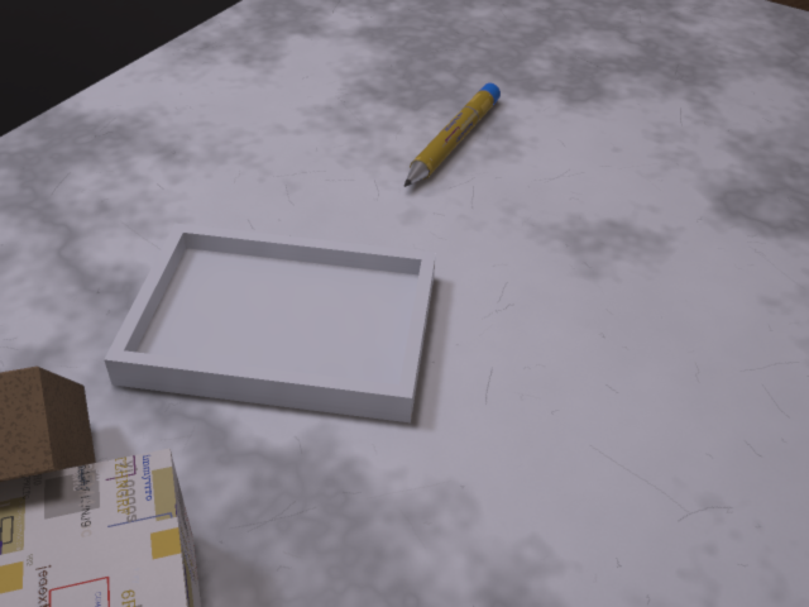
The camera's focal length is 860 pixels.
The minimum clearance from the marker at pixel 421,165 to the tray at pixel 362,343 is 5.7 centimeters.
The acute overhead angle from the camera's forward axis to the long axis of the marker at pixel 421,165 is 26 degrees.
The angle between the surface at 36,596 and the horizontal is 0 degrees.
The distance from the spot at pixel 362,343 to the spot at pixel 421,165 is 12.0 centimeters.
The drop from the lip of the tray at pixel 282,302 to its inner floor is 0.9 centimeters.
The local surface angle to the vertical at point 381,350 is 90 degrees.
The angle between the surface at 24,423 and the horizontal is 37 degrees.
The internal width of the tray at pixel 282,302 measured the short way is 7.1 centimeters.
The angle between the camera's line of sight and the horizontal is 44 degrees.
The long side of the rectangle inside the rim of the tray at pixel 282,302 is 10.5 centimeters.
